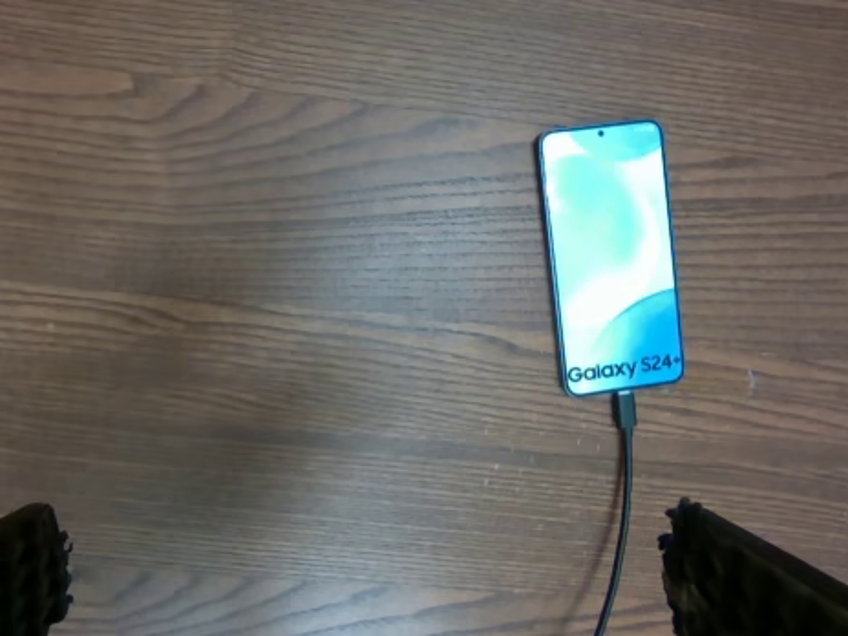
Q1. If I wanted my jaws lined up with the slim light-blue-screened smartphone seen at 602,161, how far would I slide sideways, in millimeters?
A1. Just about 147 mm to the right.

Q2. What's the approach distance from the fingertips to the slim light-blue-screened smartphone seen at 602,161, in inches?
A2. 11.1 in along the approach axis.

